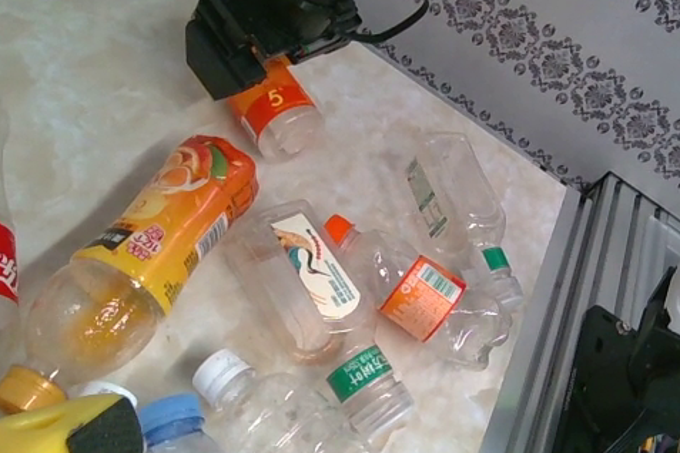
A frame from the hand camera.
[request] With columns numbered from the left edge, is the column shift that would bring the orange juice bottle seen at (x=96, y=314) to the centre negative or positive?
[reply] positive
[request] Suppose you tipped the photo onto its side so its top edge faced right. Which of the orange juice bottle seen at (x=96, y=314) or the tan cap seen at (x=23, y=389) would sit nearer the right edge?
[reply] the orange juice bottle
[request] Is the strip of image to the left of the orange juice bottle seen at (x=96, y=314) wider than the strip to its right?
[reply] no
